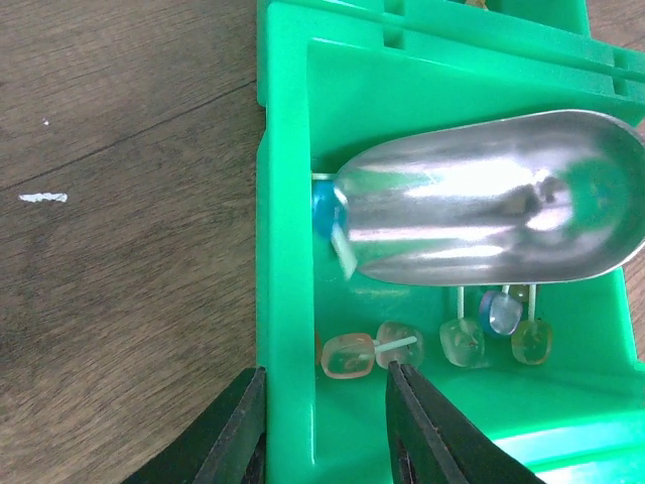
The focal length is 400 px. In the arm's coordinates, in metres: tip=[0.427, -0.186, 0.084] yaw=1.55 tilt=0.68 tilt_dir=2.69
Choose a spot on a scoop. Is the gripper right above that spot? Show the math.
Scoop: pixel (534, 197)
Going straight down, the gripper lands at: (272, 359)
Gap right in the picture ~ 0.077 m
Gap up in the picture ~ 0.057 m
Picture right, in the arm's axes = (cos(yaw), sin(yaw)) = (cos(1.55), sin(1.55)) = (0.021, 1.000)
Picture up, in the arm's axes = (-sin(yaw), cos(yaw)) = (-1.000, 0.021)
Move = gap right * picture right + gap up * picture up = 0.077 * (0.021, 1.000) + 0.057 * (-1.000, 0.021) = (-0.055, 0.078) m
Target = tip + move = (0.427, -0.186) + (-0.055, 0.078) = (0.372, -0.108) m
Length of the move = sqrt((-0.055)**2 + 0.078**2) = 0.095 m
Lined up (within 0.02 m)? 0.095 >= 0.02, so no
